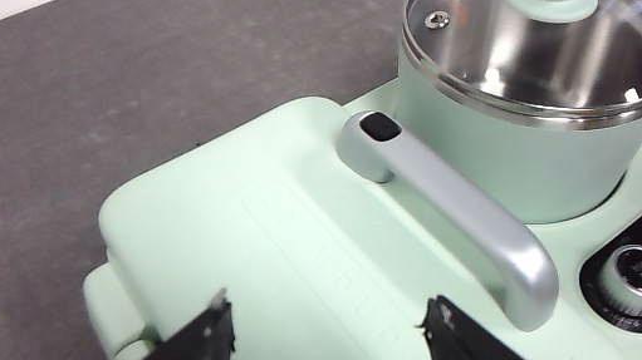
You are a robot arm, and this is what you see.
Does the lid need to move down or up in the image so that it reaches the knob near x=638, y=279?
down
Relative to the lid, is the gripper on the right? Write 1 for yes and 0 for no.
0
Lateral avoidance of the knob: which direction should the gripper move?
left
